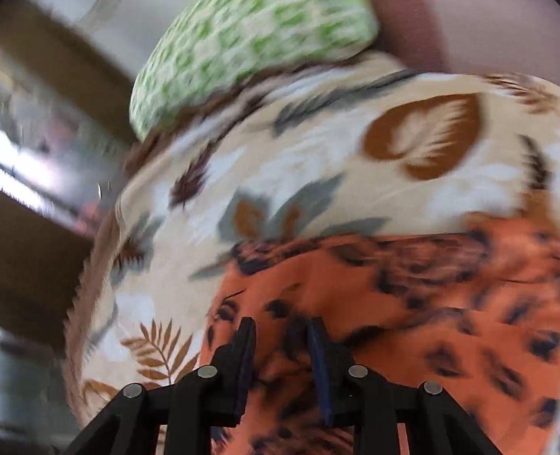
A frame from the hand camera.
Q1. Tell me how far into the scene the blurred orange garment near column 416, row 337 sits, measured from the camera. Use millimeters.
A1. 102 mm

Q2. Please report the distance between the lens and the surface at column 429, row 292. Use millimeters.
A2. 111 mm

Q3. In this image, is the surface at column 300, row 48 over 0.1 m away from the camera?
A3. yes

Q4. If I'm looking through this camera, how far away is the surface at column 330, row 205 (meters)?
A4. 0.213 m

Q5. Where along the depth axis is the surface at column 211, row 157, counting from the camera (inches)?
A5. 12.9 in

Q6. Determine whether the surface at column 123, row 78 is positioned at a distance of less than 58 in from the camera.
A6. yes

